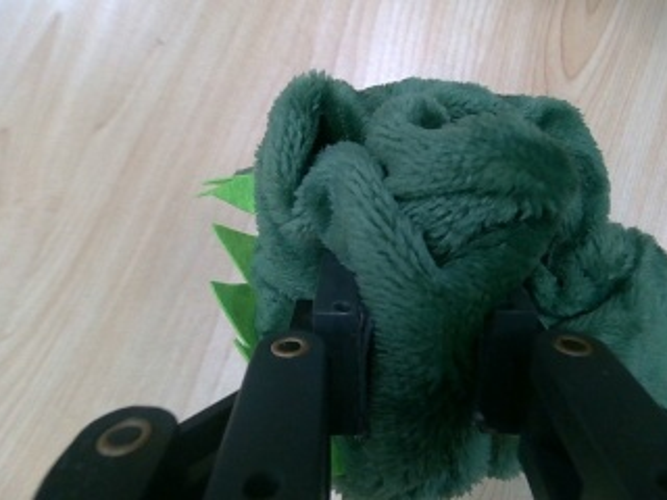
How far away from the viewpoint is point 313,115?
0.275 ft

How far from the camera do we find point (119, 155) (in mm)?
243

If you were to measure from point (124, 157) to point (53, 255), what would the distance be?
62 mm

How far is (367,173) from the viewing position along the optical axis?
7.6 centimetres

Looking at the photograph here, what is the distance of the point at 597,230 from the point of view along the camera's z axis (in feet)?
0.291

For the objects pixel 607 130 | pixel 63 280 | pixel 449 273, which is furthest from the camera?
pixel 63 280

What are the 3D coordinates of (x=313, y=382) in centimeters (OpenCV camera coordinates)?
(-0.3, 1.8, 6.3)

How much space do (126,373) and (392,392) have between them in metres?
0.191

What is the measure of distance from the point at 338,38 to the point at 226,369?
0.178m

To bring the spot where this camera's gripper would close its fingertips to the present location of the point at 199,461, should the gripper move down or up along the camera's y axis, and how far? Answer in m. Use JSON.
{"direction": "down", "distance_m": 0.022}

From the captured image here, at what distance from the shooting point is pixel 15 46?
0.259 m

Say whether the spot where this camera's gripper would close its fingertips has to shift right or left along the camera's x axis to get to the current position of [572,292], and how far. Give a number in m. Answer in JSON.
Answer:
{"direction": "right", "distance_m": 0.030}

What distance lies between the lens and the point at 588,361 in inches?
2.52

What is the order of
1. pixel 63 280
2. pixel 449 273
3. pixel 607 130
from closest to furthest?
pixel 449 273 → pixel 607 130 → pixel 63 280

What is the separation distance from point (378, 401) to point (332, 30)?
216 mm

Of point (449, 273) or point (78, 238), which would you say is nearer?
point (449, 273)

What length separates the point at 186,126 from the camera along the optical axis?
0.789ft

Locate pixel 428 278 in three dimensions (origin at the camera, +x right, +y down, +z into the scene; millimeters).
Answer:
(16, 5, 74)

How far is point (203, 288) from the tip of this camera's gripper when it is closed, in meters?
0.140

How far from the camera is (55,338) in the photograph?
0.233 meters

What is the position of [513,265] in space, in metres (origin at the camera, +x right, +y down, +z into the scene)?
(0.031, 0.003, 0.075)

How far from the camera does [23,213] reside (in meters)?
0.245

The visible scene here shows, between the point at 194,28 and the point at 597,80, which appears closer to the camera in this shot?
the point at 597,80

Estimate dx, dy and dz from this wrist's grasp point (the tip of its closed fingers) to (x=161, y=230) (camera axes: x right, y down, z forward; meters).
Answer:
(-0.103, -0.018, 0.121)

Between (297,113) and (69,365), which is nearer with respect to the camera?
(297,113)

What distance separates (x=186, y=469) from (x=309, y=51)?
0.727ft

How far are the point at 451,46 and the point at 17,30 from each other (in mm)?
239
